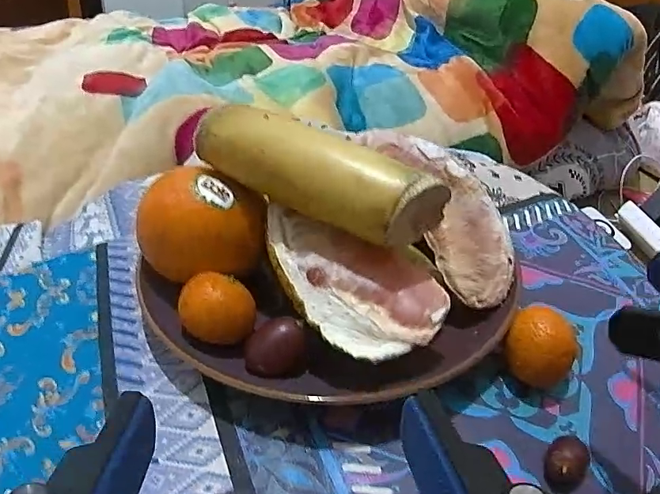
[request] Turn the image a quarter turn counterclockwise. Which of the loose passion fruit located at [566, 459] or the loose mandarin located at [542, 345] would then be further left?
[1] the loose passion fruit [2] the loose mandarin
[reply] [2]
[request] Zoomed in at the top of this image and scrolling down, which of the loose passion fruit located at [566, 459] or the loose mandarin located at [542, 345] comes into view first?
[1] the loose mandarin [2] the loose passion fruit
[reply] [1]
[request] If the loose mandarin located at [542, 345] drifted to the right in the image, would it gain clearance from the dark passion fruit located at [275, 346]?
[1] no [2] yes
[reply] [2]
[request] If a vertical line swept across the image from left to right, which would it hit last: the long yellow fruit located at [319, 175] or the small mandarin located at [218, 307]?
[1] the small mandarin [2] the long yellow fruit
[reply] [2]
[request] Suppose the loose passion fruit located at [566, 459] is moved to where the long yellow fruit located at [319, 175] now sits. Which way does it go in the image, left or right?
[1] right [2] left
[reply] [2]
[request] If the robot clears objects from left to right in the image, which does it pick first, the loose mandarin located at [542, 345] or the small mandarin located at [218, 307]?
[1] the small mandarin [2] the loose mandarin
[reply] [1]
